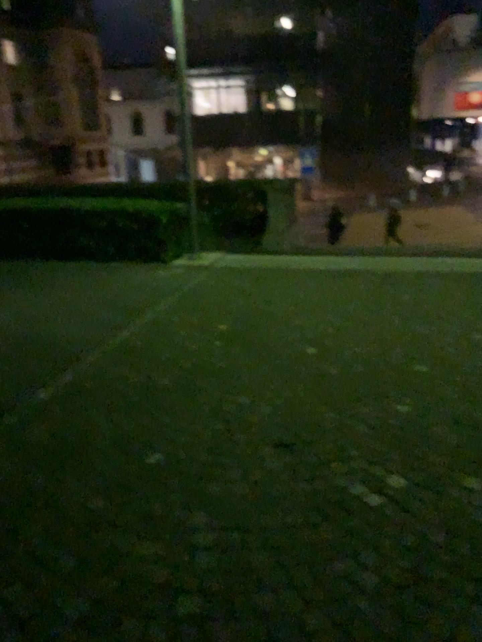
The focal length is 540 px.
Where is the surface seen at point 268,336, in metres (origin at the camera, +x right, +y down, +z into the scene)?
(0.22, 0.17, 4.18)

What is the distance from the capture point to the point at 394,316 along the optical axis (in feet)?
15.1

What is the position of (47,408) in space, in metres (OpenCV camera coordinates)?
(-1.11, 0.55, 3.14)

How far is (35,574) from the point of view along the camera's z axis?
6.33ft

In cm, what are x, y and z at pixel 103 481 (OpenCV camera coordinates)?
(-61, 75, 243)

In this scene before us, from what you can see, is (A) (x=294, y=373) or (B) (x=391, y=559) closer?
(B) (x=391, y=559)

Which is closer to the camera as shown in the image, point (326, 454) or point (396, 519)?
point (396, 519)

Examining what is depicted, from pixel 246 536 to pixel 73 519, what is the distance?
27.8 inches

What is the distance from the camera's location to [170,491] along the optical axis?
2346mm

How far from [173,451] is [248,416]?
0.51m

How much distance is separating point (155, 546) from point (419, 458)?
1272 millimetres

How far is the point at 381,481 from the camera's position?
2375mm

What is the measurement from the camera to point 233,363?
3693 millimetres

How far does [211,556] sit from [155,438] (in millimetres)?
911

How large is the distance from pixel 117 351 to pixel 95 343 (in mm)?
259

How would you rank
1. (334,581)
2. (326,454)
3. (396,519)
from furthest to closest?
1. (326,454)
2. (396,519)
3. (334,581)

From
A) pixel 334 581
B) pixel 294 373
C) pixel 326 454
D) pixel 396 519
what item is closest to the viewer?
pixel 334 581

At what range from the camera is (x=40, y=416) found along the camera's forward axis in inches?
120

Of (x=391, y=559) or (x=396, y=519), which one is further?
(x=396, y=519)

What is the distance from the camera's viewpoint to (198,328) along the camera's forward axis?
437cm

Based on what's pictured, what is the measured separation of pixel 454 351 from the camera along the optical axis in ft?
12.4

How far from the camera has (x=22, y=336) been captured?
170 inches

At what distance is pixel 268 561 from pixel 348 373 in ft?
5.69
